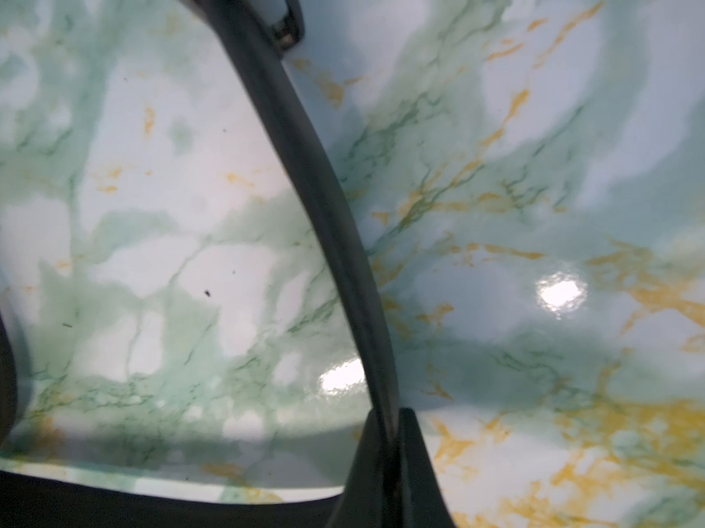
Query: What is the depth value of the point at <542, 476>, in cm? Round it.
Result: Roughly 10 centimeters.
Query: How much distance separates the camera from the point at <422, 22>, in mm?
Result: Roughly 72 millimeters.
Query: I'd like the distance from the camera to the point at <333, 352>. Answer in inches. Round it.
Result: Roughly 4 inches.
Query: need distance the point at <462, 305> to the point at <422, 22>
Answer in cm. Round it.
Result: Roughly 7 centimeters.
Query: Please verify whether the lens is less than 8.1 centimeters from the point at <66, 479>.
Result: No.
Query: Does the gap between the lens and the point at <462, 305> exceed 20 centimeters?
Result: No.
